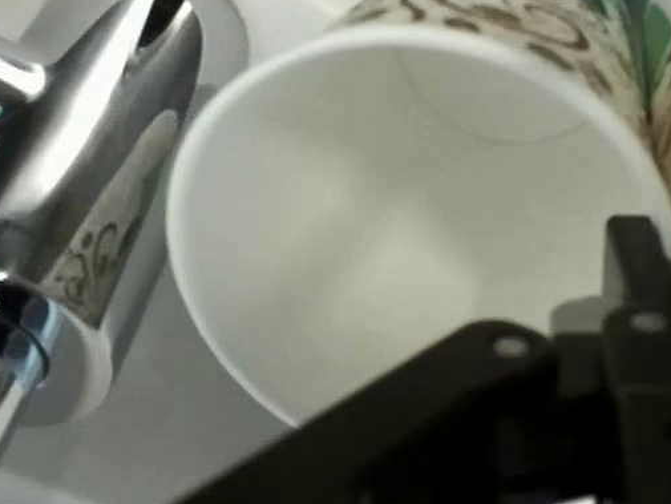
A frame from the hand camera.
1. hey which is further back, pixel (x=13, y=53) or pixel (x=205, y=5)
pixel (x=205, y=5)
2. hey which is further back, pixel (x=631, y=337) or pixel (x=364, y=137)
pixel (x=364, y=137)
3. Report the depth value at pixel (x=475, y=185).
0.22 meters
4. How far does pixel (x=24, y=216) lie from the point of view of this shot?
0.20 meters
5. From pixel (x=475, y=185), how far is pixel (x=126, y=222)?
0.08 meters
